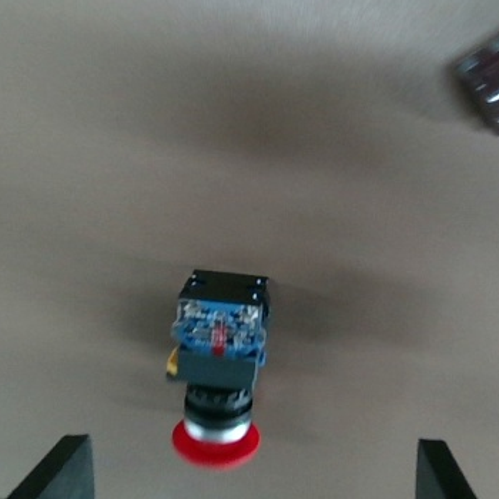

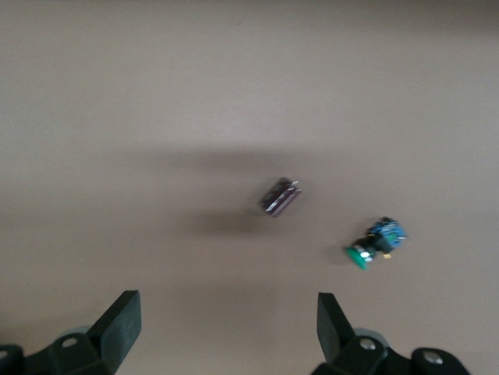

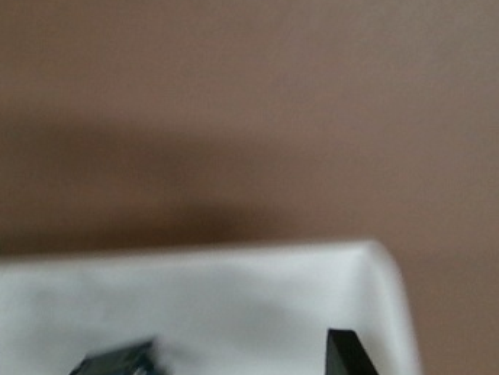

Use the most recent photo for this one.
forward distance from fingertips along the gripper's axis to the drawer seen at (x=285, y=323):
0.073 meters
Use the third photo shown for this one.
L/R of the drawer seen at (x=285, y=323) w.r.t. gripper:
Right
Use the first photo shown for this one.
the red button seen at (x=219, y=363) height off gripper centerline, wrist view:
0.008 meters up
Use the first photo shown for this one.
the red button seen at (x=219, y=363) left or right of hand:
Left
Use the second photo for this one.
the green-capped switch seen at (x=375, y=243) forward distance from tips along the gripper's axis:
0.253 meters
